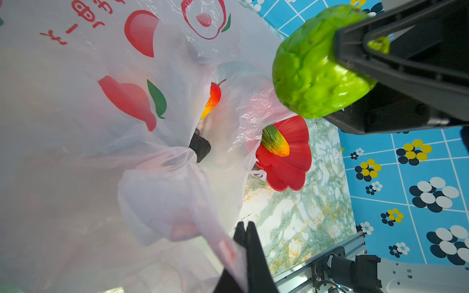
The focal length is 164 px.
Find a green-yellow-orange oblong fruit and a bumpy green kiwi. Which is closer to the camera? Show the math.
Green-yellow-orange oblong fruit: pixel (276, 141), depth ≈ 39.7 cm
Bumpy green kiwi: pixel (312, 76), depth ≈ 9.5 cm
Compare the depths: 9.5 < 39.7
Closer: bumpy green kiwi
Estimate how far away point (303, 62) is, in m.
0.095
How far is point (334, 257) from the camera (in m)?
0.488
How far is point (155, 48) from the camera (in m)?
0.192
